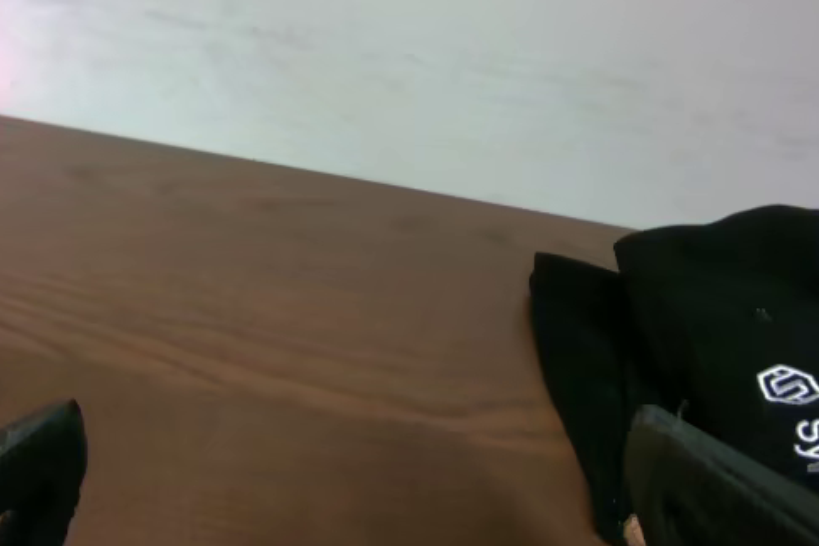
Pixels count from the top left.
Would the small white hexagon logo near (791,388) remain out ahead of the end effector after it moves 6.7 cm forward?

yes

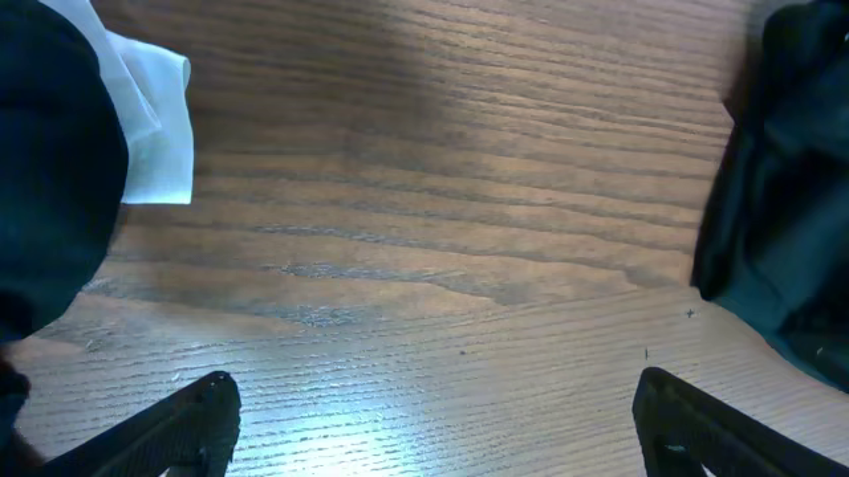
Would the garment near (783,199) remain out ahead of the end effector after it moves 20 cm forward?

no

